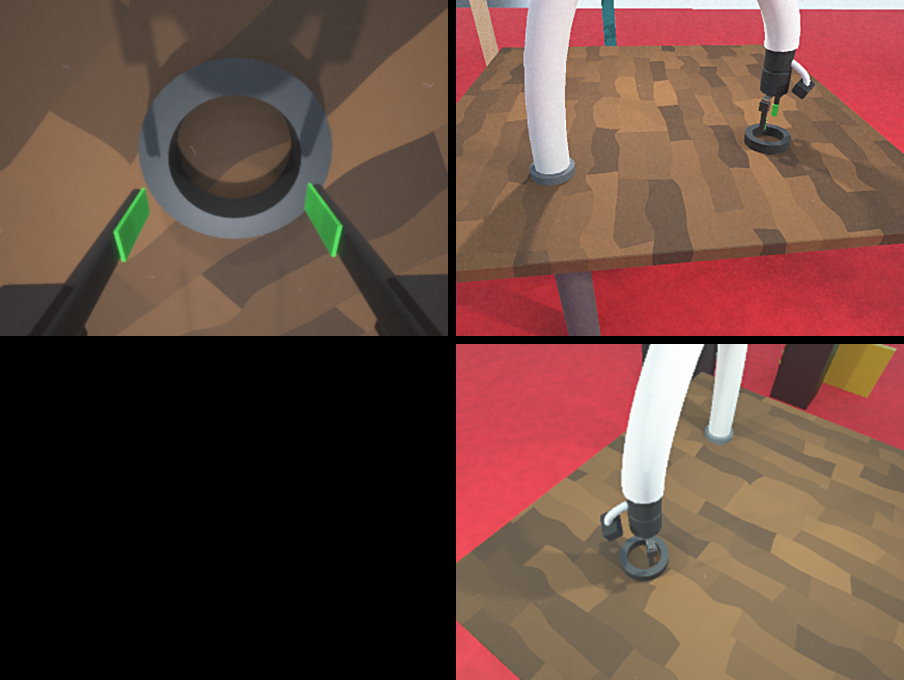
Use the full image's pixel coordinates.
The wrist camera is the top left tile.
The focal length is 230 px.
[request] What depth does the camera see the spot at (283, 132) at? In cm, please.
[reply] Maybe 14.6 cm.
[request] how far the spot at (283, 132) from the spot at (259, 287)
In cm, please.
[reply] Close to 14.4 cm.
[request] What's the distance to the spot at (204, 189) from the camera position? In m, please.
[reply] The camera is 0.165 m from the spot at (204, 189).
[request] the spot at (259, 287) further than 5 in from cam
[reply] Yes
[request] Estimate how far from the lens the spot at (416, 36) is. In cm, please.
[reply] The depth is 12.2 cm.
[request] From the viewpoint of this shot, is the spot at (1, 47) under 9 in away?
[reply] Yes
